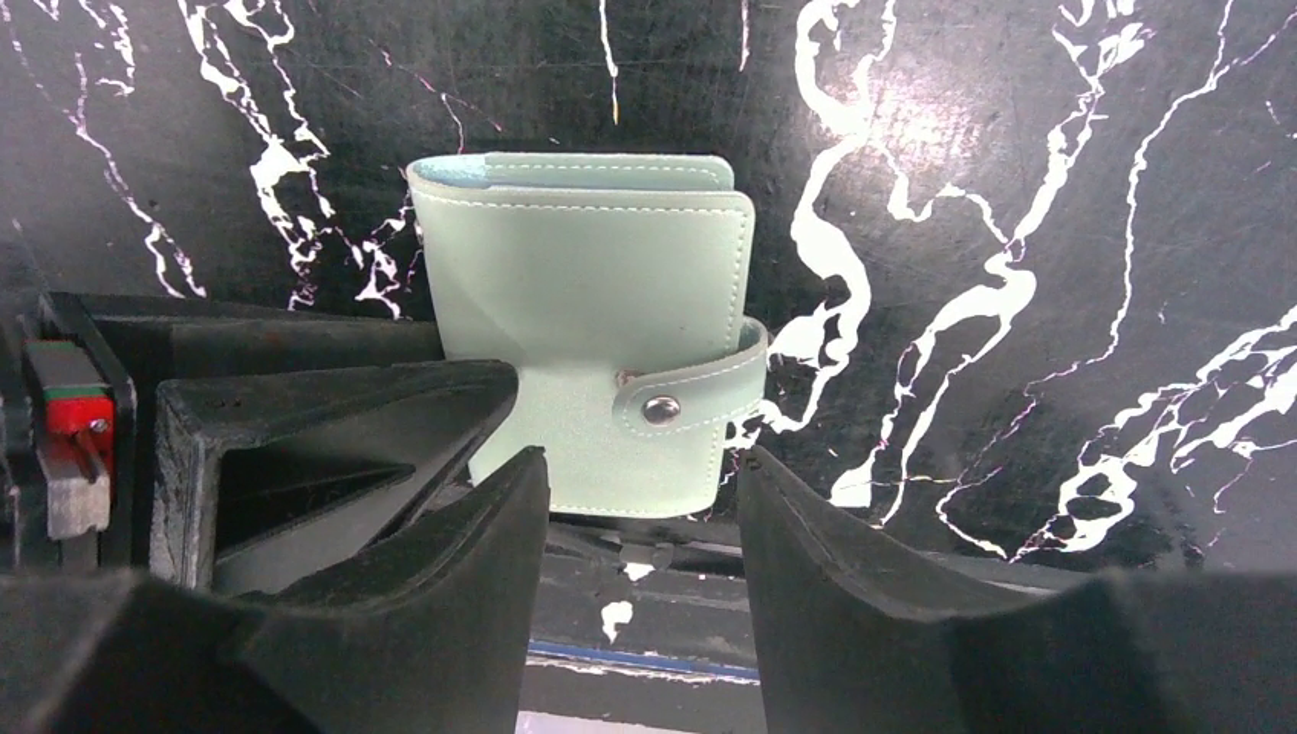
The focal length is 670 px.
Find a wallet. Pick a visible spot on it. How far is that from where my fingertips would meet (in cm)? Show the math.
Where the fingertips would meet: at (641, 459), depth ≈ 14.9 cm
Wallet: at (588, 248), depth ≈ 15.0 cm
Forward = object depth − fingertip depth = 15.0 − 14.9 = 0.1 cm
Right of the fingertips ≈ -1.2 cm
Down from the fingertips ≈ -4.7 cm
Distance = √(forward² + right² + down²) = √(0.1² + (-1.2)² + (-4.7)²) = 4.9 cm
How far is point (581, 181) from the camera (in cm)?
14.9
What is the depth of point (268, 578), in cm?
12.6
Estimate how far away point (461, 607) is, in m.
0.080
